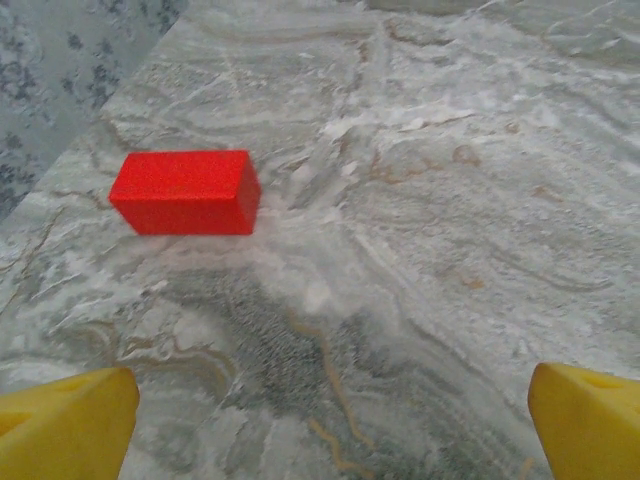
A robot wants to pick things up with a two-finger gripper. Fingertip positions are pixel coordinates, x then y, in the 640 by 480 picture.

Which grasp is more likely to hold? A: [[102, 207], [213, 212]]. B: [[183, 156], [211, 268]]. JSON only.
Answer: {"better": "B", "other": "finger_hits_object"}

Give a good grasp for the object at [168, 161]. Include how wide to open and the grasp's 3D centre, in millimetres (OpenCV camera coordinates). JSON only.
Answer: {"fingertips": [[106, 231], [275, 163]], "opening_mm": 89, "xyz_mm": [-66, -22, 197]}

